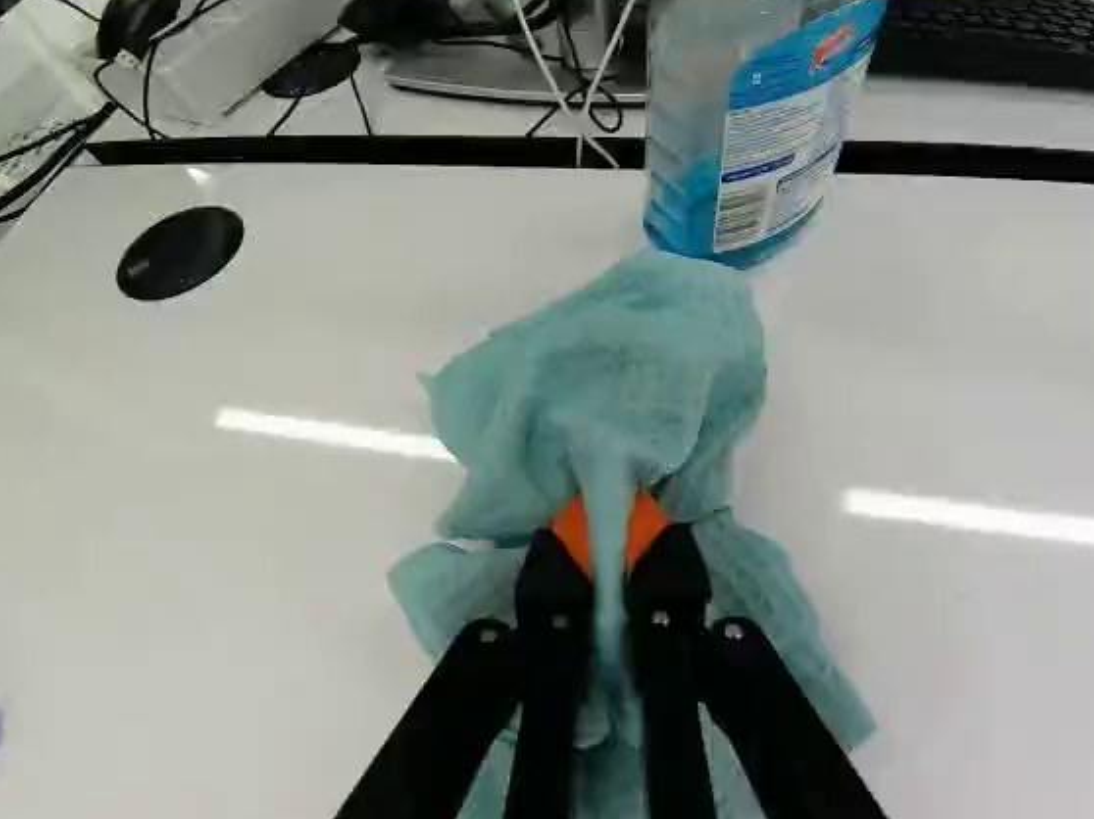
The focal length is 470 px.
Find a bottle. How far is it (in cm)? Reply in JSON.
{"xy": [759, 28], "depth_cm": 17.3}
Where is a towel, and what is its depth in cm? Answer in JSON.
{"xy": [630, 386], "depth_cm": 15.2}
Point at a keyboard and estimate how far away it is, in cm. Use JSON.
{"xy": [947, 32], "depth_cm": 31.9}
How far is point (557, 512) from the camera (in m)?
0.152
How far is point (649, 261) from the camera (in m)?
0.173
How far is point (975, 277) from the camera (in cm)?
26.2
